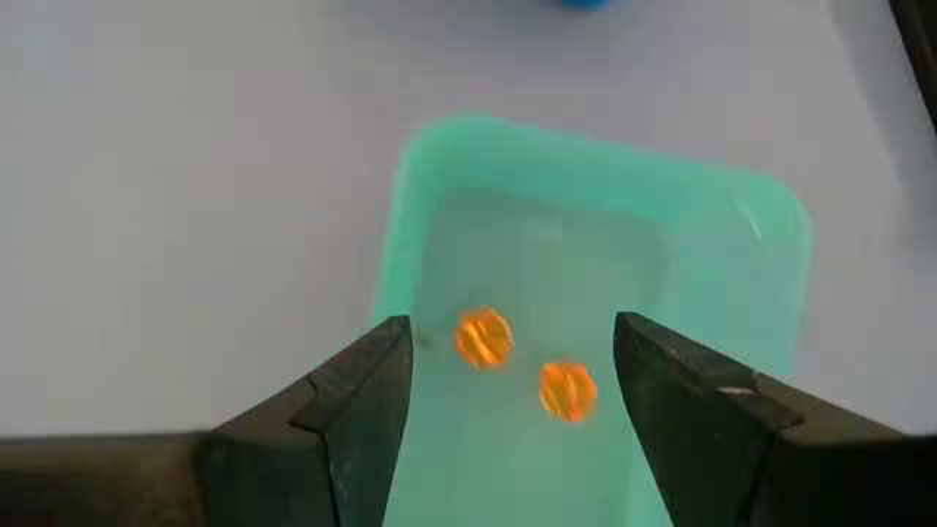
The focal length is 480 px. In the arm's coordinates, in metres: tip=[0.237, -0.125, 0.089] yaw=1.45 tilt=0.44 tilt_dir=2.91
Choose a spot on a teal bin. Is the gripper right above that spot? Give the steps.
Teal bin: at (762, 251)
Going straight down, the gripper lands at: (483, 325)
Offset right in the image ≈ 0.092 m
Offset up in the image ≈ 0.026 m
Image right, in the arm's axes = (cos(yaw), sin(yaw)) = (cos(1.45), sin(1.45)) = (0.121, 0.993)
Image up, in the arm's axes = (-sin(yaw), cos(yaw)) = (-0.993, 0.121)
Move = offset right × image right + offset up × image up = 0.092 × (0.121, 0.993) + 0.026 × (-0.993, 0.121) = (-0.015, 0.095) m
New position = tip + move = (0.237, -0.125) + (-0.015, 0.095) = (0.222, -0.030) m
Distance to move = √((-0.015)² + 0.095²) = 0.096 m
Lined up (within 0.02 m)? 0.096 ≥ 0.02, so no
